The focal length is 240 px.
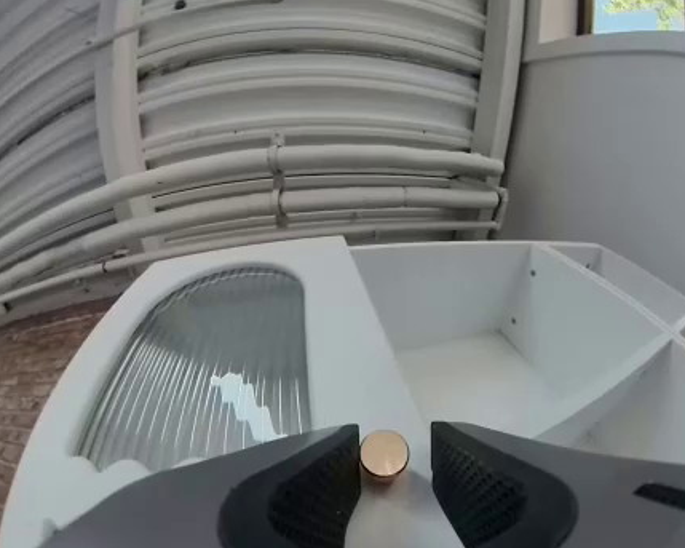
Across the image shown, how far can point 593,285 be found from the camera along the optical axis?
0.266 metres

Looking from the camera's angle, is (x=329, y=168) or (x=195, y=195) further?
(x=195, y=195)

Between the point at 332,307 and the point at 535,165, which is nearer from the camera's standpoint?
the point at 332,307

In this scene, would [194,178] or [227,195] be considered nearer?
[194,178]

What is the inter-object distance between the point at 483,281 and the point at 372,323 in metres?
0.364

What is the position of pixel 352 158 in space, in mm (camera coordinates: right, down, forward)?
(24, -423, 865)

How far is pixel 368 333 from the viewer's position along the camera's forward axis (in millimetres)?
166

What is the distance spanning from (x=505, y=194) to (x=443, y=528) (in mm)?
1284

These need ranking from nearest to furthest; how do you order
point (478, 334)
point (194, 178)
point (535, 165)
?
point (478, 334) → point (194, 178) → point (535, 165)

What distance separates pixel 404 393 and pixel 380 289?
0.293 metres

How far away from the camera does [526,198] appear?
1.009 metres

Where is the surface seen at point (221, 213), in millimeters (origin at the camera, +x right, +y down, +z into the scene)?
(-456, -230, 894)

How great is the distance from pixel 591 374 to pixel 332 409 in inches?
18.06

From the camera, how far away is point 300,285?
0.802ft

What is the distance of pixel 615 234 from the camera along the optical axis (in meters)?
0.559

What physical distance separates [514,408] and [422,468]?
0.397m

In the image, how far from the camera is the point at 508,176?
111.2 cm

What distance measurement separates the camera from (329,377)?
136 millimetres

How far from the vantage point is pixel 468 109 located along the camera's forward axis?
114.6cm

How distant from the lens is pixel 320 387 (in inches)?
5.12

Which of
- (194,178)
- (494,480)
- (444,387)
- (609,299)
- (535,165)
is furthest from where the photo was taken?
(535,165)

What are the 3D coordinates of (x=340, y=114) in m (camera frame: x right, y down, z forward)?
(-0.036, -0.801, 1.134)

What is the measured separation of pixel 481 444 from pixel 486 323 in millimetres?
519
